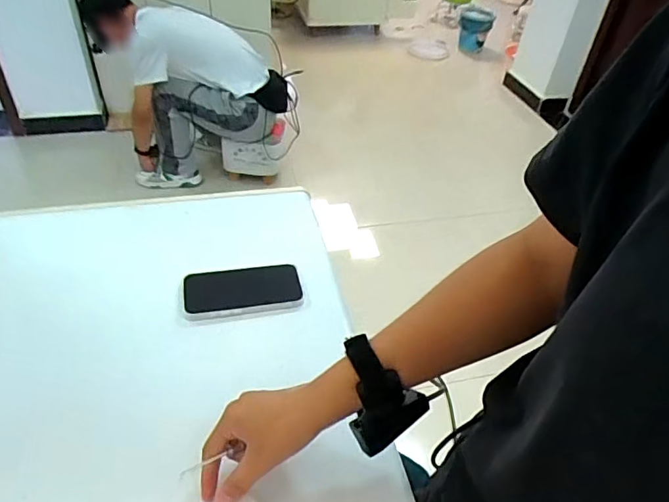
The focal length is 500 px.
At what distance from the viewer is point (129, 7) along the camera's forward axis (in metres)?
1.87

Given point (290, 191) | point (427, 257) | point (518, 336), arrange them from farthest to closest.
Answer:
point (427, 257) > point (290, 191) > point (518, 336)

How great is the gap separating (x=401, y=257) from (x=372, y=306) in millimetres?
249

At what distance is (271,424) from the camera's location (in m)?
0.41

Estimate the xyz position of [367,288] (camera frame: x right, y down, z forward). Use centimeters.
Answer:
(14.0, 16.0, 215.5)

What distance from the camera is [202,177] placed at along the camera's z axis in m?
2.27

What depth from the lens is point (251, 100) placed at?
196.7 cm

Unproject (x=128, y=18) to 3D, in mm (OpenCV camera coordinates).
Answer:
(-781, -881, 1895)

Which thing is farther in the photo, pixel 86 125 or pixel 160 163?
pixel 86 125

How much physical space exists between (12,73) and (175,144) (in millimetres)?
907

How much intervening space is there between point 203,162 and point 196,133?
0.15 m

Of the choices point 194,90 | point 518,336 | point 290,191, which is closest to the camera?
point 518,336

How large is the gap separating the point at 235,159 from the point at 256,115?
231 mm

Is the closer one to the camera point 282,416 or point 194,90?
point 282,416

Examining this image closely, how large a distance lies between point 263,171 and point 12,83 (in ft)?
4.02

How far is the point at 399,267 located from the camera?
219.1 cm

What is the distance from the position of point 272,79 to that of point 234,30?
8.94 inches

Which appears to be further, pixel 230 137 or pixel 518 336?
pixel 230 137

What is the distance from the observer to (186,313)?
0.59 meters

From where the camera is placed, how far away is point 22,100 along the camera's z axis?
7.682 feet

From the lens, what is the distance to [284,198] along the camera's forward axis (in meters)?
0.80

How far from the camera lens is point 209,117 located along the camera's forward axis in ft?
6.49

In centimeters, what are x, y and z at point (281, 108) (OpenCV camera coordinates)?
(-22.3, -60.2, 210.4)
